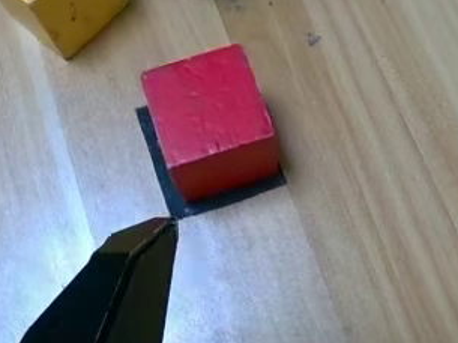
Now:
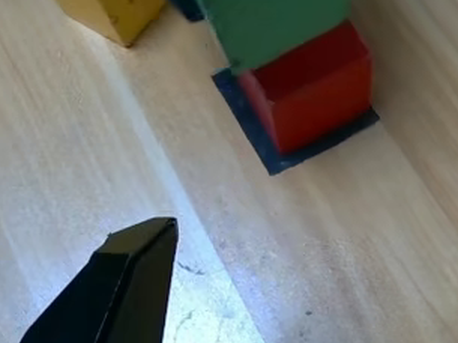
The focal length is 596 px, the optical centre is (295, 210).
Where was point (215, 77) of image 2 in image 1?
[138, 110]
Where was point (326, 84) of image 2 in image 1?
[229, 153]
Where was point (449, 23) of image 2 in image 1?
[373, 98]
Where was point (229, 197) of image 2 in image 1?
hidden
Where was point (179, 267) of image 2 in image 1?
hidden
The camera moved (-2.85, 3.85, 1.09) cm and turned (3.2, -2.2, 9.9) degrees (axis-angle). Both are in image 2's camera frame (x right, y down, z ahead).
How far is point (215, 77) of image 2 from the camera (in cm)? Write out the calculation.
Match in image 1: (138, 110)
Lens distortion: small
Corrected for the turn = (138, 110) rotated by (-3.2, 2.2, -9.9) degrees = (151, 171)
Shift in y = 171 - 77 = 94 px
Pixels from centre = 171 - 210 = -39 px
Depth = (focal length × move down - pixels from centre × move ahead) / shift = (596 × 3.85 - (-39) × 1.09) / 94 = (2294.6 - (-42.51)) / 94 = 2337.11 / 94 = 24.9 cm
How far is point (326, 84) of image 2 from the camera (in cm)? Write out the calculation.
Match in image 1: (229, 153)
Lens distortion: small
Corrected for the turn = (229, 153) rotated by (-3.2, 2.2, -9.9) degrees = (246, 197)
Shift in y = 197 - 84 = 113 px
Pixels from centre = 197 - 210 = -13 px
Depth = (focal length × move down - pixels from centre × move ahead) / shift = (596 × 3.85 - (-13) × 1.09) / 113 = (2294.6 - (-14.17)) / 113 = 2308.77 / 113 = 20.4 cm
